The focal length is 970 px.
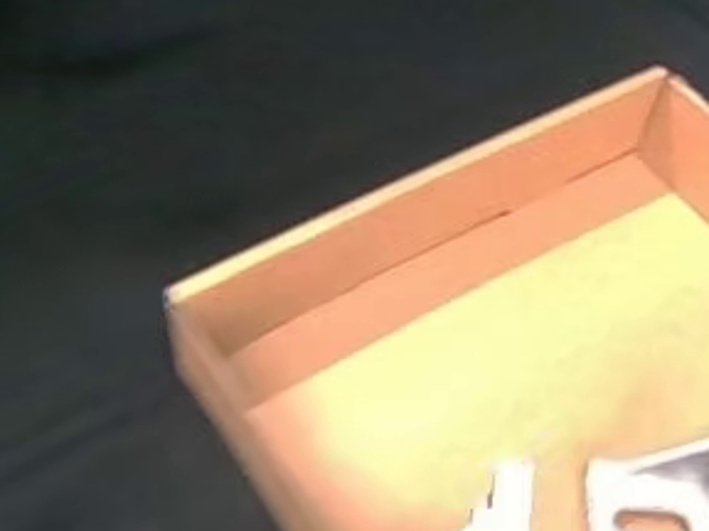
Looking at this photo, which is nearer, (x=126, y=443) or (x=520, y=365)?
(x=126, y=443)

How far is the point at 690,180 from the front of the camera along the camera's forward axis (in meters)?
0.364

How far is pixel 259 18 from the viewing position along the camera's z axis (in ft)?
1.356

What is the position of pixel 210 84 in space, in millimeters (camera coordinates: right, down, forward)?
(-58, -72, 387)

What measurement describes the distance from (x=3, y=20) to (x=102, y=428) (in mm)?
196

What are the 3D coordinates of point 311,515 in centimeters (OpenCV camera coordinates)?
(-1.1, 6.4, 24.6)

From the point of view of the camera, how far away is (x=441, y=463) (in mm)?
296

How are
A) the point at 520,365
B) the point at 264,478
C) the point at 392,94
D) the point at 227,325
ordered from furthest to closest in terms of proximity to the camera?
1. the point at 392,94
2. the point at 520,365
3. the point at 227,325
4. the point at 264,478

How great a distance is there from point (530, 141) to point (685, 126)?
0.212 ft

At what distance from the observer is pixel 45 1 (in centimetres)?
40.7

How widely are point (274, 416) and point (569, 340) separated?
103mm

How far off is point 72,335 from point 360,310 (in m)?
0.095

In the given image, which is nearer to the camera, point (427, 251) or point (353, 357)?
point (353, 357)

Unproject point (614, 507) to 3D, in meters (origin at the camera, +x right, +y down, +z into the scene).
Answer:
(0.076, 0.071, 0.286)

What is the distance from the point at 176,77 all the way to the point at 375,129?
0.083 metres

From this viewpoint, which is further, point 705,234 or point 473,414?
point 705,234

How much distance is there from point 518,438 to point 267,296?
3.55 inches

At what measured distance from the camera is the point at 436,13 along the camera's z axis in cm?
42.6

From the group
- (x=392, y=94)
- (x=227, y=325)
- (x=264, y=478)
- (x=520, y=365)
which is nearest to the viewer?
(x=264, y=478)

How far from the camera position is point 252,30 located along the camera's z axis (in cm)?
40.9

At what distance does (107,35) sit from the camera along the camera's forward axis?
0.398 m

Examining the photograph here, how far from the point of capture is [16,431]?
0.290m

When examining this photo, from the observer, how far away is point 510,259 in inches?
13.64
